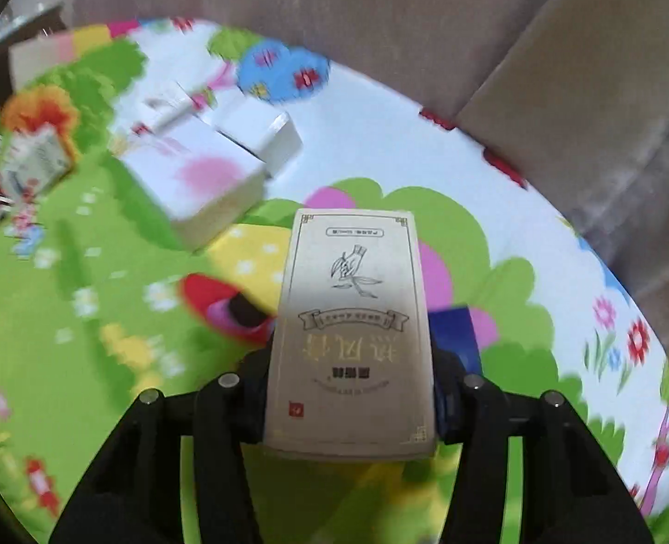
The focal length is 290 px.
Point (426, 365) is at a depth of 8 centimeters.
Point (350, 262) is at a depth of 10 centimeters.
Point (376, 88) is at a depth of 18 centimeters.
Point (436, 163) is at a depth of 17 centimeters.
Point (527, 372) is at a depth of 14 centimeters.
Point (240, 153) is at a depth of 16 centimeters.
The distance from the camera to point (553, 185) is 15 centimeters.
distance from point (350, 262) to point (426, 365) is roughly 5 centimeters
